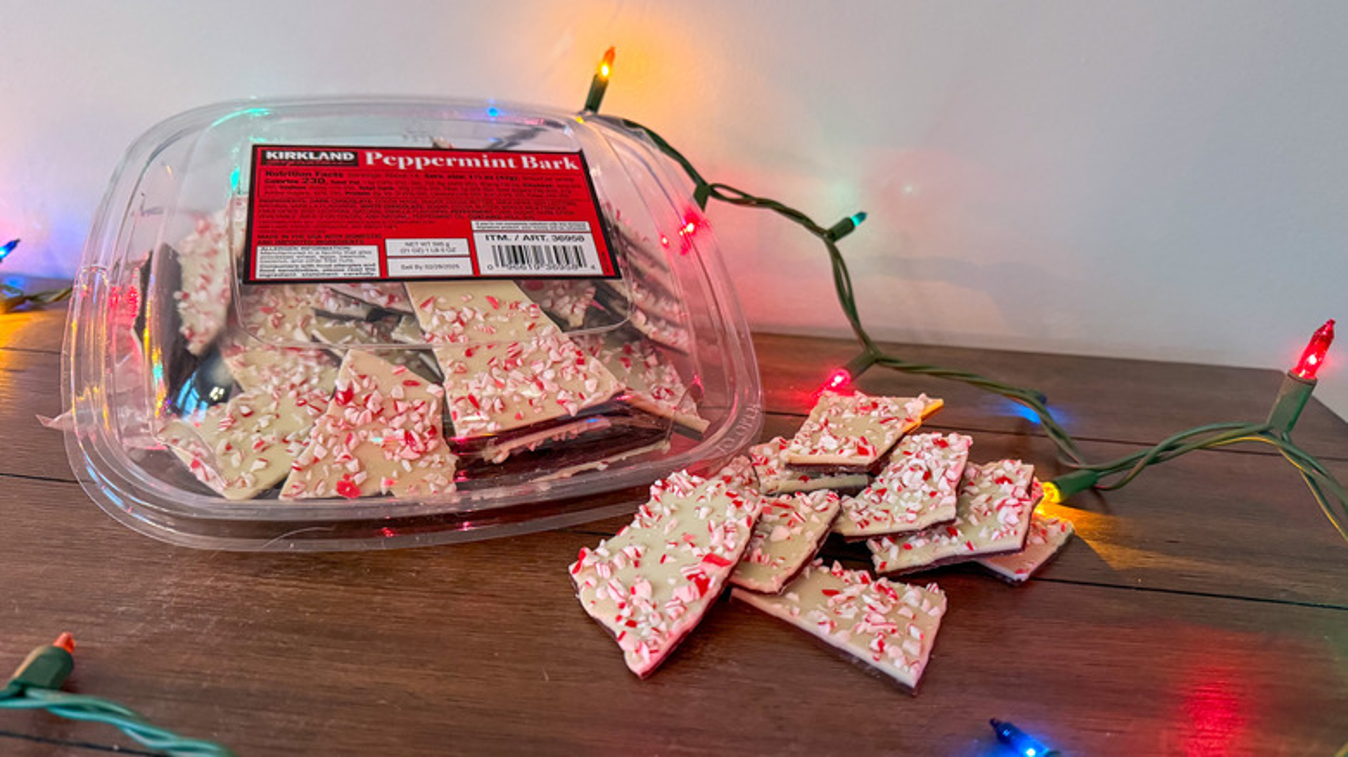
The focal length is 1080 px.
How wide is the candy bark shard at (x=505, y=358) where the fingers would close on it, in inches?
Roughly 2.1 in.
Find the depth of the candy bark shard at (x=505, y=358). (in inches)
About 14.7 in from the camera.
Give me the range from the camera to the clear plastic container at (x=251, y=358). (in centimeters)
Looks like 36.5 cm.
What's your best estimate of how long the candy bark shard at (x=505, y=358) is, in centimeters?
7.5 cm, roughly.
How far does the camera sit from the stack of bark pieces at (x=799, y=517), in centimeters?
Roughly 36.0 cm.
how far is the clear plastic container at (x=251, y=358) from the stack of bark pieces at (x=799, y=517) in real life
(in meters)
Close to 0.193 m.
